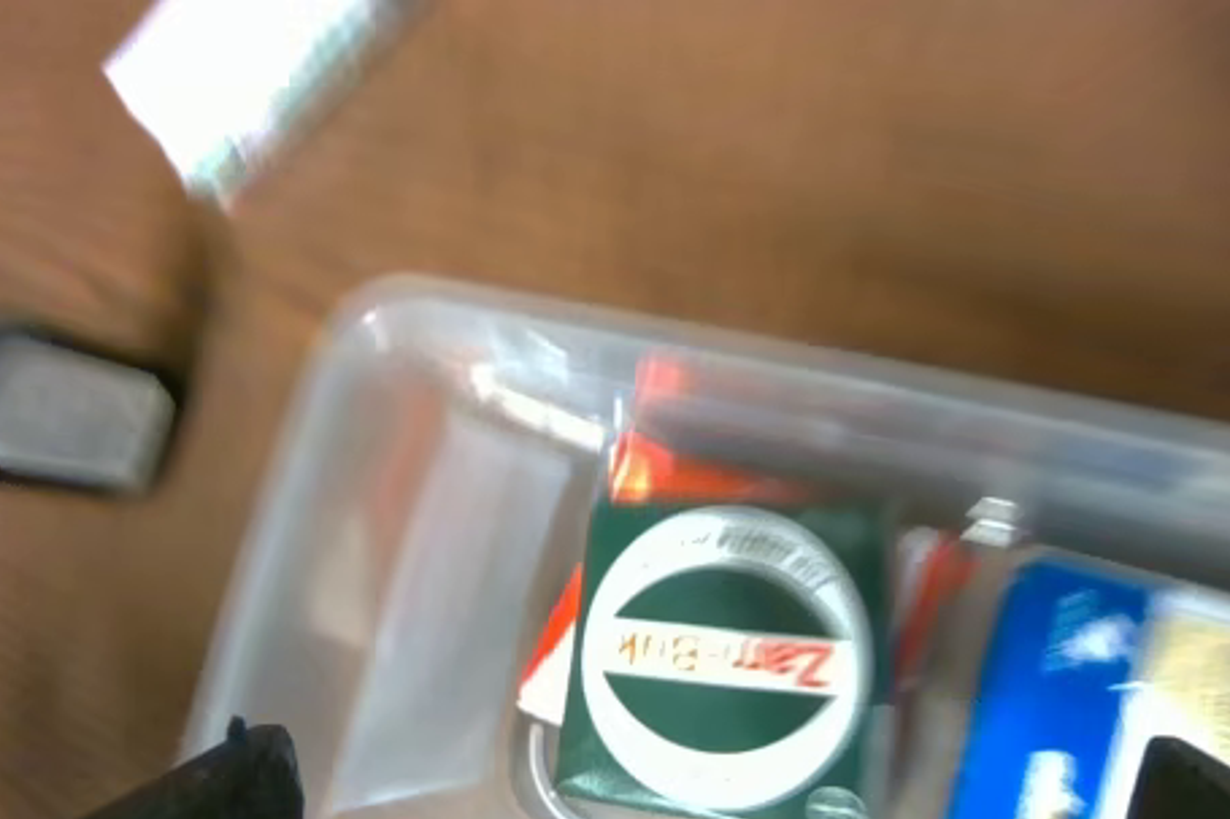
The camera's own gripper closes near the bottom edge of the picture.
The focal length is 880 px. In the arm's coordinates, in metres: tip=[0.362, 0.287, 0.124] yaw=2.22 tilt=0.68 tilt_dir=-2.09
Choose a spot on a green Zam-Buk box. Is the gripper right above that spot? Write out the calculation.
Green Zam-Buk box: pixel (731, 720)
Spot straight below the gripper: (831, 743)
Offset right in the image ≈ -0.019 m
Offset up in the image ≈ 0.003 m
Image right, in the arm's axes = (cos(yaw), sin(yaw)) = (cos(2.22), sin(2.22)) = (-0.605, 0.797)
Image up, in the arm's axes = (-sin(yaw), cos(yaw)) = (-0.797, -0.605)
Move = offset right * image right + offset up * image up = -0.019 * (-0.605, 0.797) + 0.003 * (-0.797, -0.605) = (0.009, -0.017) m
New position = tip + move = (0.362, 0.287) + (0.009, -0.017) = (0.371, 0.270) m
Distance to move = sqrt(0.009^2 + (-0.017)^2) = 0.019 m
Lined up (within 0.02 m)? 0.019 < 0.02, so yes
